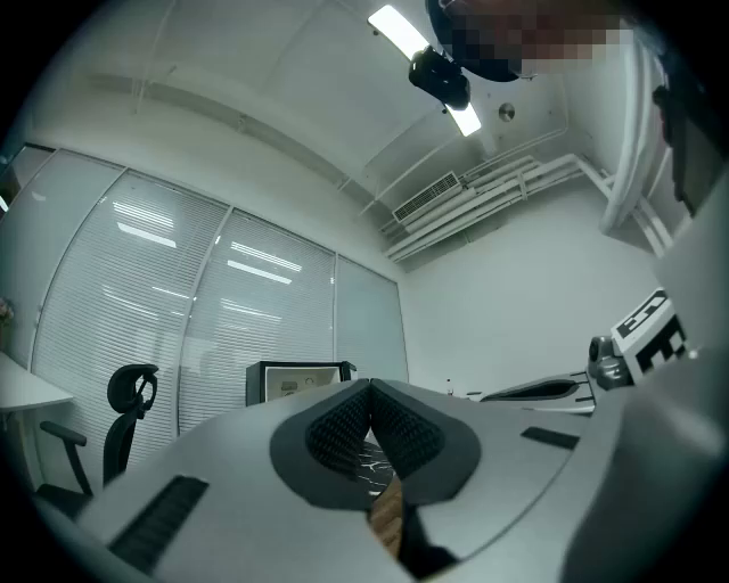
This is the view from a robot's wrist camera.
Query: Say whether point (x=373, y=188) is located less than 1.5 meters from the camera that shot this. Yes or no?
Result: No
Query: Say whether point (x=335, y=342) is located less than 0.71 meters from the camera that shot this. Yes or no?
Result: No
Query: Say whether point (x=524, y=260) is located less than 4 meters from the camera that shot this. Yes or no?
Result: Yes
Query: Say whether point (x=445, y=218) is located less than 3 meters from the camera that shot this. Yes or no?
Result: Yes
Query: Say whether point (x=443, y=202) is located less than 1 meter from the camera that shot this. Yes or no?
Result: No
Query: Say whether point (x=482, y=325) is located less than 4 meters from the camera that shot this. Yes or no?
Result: Yes
